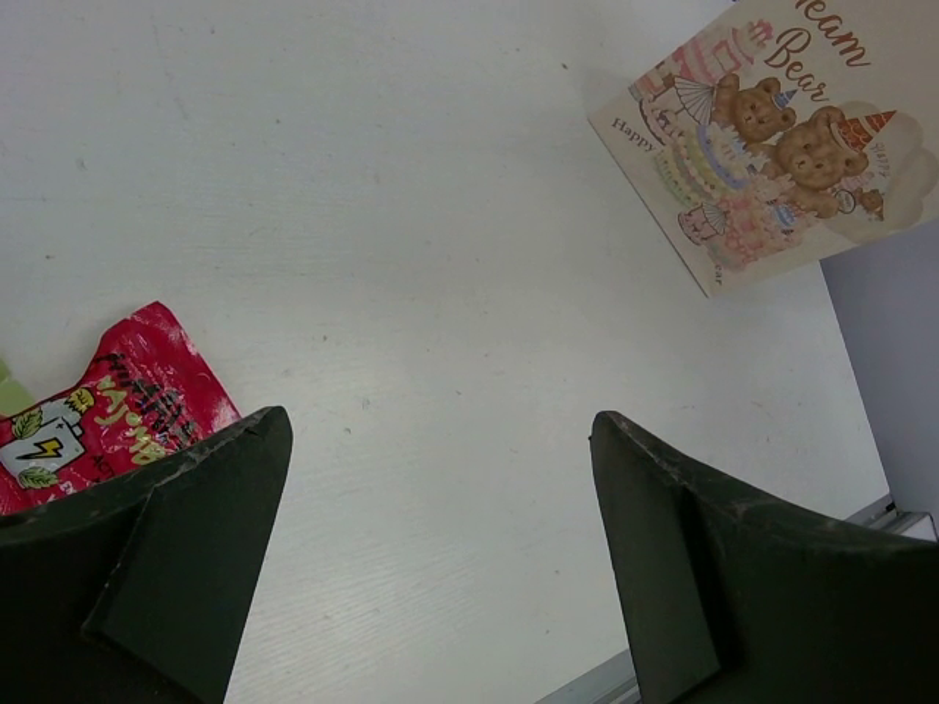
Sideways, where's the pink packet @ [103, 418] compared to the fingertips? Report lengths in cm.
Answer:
Close to 15.2 centimetres to the left.
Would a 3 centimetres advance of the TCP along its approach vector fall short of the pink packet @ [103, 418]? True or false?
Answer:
True
